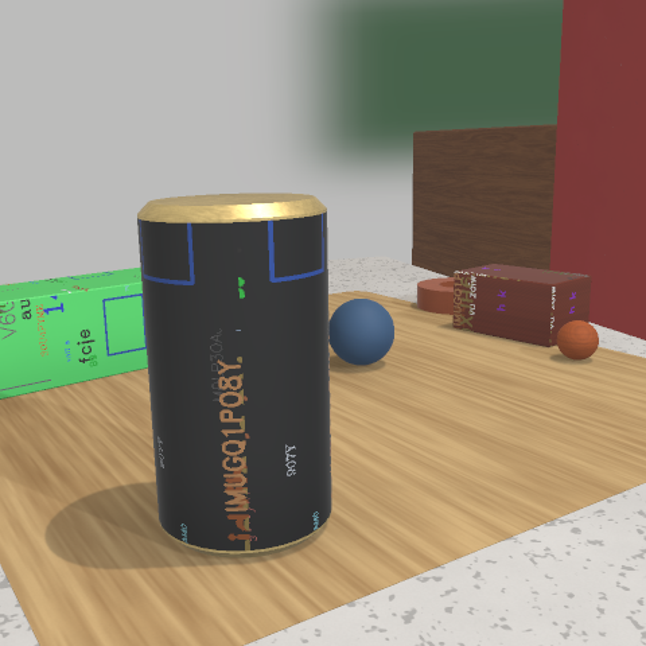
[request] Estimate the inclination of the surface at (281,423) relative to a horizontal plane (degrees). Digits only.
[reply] 90
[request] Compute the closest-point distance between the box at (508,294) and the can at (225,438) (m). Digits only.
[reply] 0.270
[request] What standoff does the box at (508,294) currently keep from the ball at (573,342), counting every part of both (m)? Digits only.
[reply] 0.017
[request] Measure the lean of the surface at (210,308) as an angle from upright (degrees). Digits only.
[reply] 0
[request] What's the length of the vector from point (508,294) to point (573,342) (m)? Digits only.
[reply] 0.073
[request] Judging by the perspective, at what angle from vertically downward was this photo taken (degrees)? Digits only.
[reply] 77
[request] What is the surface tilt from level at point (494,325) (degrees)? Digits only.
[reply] 90
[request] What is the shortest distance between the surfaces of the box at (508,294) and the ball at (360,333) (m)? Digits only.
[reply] 0.096
